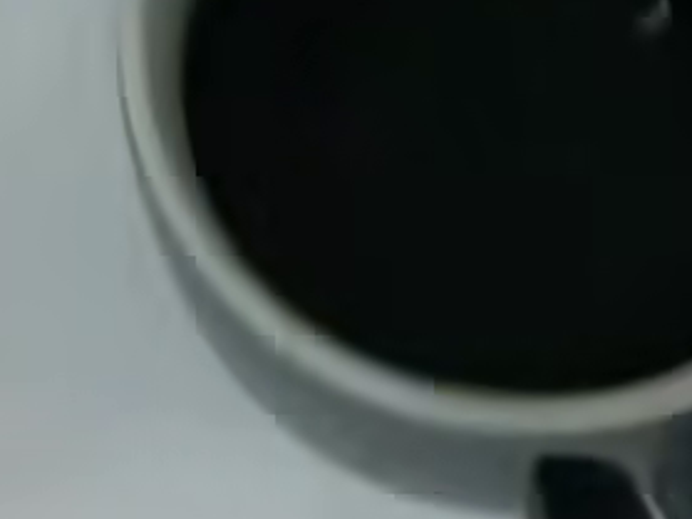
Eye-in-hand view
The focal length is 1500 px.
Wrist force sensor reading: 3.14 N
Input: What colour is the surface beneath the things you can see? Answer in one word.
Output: White
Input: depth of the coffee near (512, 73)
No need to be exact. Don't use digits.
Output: Two hundred forty-eight millimetres
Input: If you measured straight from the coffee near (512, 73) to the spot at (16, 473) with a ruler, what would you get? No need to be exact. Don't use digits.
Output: One hundred four millimetres
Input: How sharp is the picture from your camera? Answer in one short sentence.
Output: The picture is blurry, with visible blocky compression marks.
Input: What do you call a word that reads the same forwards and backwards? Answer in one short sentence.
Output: It is called a palindrome.
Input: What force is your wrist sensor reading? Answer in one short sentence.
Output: The wrist force sensor reads 3.14 N.
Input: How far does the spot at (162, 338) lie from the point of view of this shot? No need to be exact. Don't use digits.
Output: Two hundred forty-six millimetres
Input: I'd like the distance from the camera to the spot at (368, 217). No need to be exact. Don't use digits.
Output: Two hundred forty-five millimetres
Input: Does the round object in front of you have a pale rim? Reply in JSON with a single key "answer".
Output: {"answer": "yes"}
